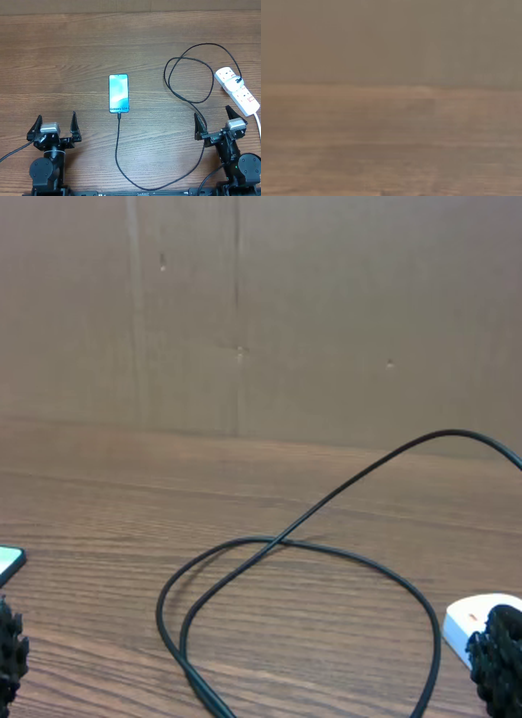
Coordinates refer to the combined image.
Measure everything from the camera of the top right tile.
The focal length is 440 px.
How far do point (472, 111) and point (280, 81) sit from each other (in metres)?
0.293

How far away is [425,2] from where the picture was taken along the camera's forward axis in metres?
0.589

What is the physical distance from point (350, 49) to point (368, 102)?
8.7 centimetres

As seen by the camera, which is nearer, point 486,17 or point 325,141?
point 325,141

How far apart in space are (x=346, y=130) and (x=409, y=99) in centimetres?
10.9

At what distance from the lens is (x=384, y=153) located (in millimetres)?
471

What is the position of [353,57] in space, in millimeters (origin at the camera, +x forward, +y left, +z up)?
(637, 51, 55)

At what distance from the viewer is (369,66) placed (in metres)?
0.638

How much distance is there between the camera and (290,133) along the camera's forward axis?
1.725ft

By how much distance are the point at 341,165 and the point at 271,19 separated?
276 millimetres

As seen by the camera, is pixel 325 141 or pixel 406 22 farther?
pixel 406 22

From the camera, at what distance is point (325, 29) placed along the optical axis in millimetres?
628

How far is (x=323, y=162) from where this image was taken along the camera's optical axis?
18.16 inches

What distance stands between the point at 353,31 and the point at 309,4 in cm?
6.8

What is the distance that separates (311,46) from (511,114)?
0.294 m

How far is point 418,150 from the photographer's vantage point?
18.57 inches

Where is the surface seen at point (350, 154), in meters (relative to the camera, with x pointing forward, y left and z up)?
(0.475, 0.042, -0.061)

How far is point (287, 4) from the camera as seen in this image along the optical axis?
62.5 cm

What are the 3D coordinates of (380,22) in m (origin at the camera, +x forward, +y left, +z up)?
(0.611, 0.013, 0.100)

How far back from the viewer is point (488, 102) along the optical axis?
22.50 inches
